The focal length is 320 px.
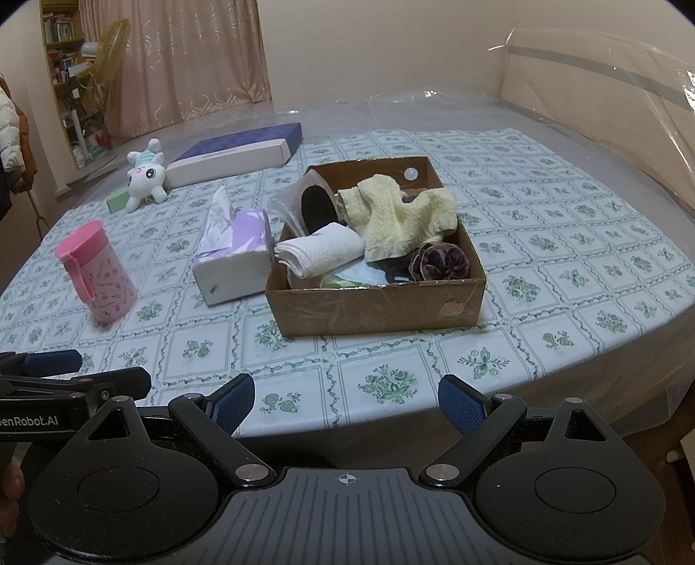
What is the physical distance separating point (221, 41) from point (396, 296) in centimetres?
237.6

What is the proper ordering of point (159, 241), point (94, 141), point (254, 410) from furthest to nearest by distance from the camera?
1. point (94, 141)
2. point (159, 241)
3. point (254, 410)

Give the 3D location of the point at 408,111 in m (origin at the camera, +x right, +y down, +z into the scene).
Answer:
(0.238, -0.717, 1.074)

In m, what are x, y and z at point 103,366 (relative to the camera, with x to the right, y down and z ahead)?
(-0.327, 0.089, 0.341)

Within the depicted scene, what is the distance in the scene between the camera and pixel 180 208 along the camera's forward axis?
2.164ft

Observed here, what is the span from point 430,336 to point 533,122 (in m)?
1.209

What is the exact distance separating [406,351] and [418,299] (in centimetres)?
5.5

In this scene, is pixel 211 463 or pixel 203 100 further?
pixel 203 100

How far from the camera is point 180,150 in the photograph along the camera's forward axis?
3.671ft

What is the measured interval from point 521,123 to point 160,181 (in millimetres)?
1249

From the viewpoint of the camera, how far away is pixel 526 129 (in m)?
0.920

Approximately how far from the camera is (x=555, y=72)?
93.9 cm

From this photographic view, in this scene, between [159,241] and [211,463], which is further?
[159,241]

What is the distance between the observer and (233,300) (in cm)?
40.2

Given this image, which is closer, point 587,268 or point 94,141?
point 587,268

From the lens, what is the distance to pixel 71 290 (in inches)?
18.92

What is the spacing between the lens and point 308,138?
2.992ft

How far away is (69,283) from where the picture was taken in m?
0.501

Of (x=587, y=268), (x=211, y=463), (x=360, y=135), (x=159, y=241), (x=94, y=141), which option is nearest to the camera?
(x=211, y=463)

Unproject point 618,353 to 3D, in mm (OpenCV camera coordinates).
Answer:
(336, 65, 294)

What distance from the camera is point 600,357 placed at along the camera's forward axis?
290 mm

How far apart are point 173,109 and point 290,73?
118.3 cm

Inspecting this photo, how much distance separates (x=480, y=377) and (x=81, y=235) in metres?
0.541
